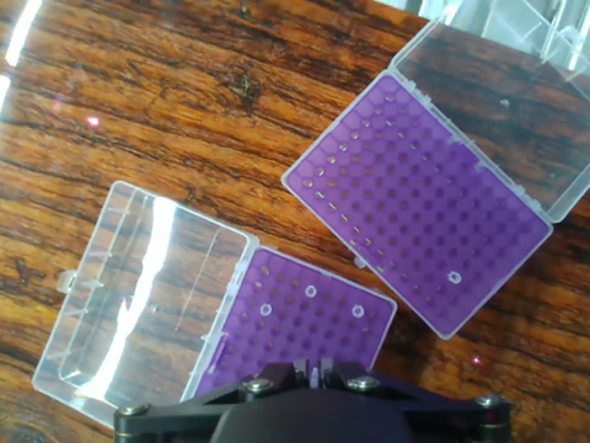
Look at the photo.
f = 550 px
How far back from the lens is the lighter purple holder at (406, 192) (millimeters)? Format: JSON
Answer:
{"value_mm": 291}
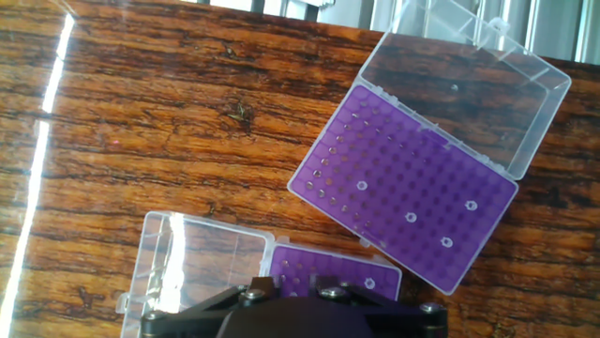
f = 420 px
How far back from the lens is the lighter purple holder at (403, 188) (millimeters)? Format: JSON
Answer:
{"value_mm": 265}
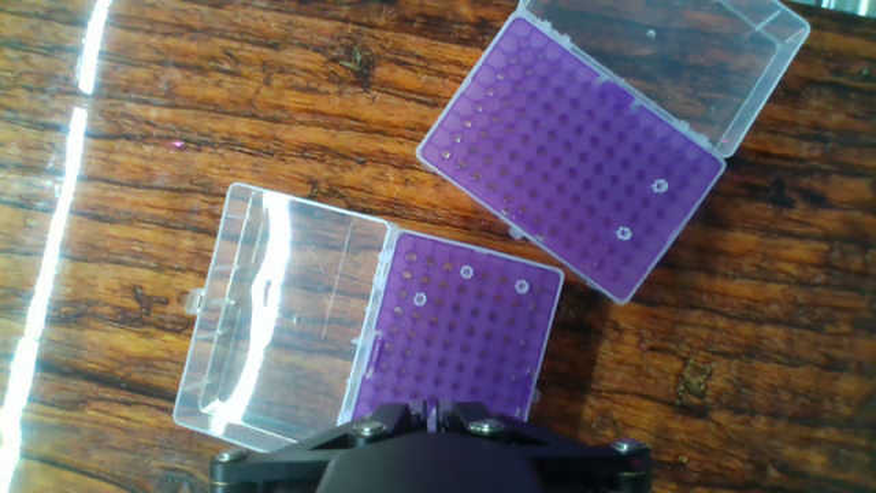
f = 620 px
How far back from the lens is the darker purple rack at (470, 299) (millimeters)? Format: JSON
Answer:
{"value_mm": 289}
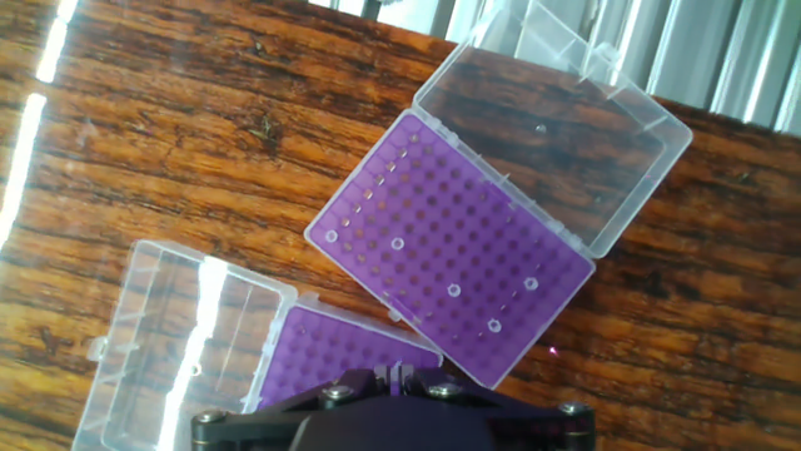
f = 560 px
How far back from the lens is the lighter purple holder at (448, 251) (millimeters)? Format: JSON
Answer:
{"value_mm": 278}
